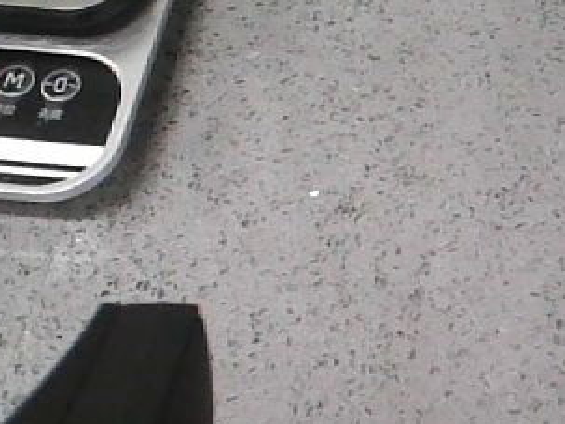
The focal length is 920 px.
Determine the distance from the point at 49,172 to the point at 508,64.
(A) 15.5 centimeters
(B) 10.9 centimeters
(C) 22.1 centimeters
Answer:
A
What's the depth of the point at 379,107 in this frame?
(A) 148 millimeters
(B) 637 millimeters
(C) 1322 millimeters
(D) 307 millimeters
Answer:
D
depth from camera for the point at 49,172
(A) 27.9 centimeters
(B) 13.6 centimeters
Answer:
A
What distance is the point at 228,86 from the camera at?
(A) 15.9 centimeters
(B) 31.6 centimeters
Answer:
B
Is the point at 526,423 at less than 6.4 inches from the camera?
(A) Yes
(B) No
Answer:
B
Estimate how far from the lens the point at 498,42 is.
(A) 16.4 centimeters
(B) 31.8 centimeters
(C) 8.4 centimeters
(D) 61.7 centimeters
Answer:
B
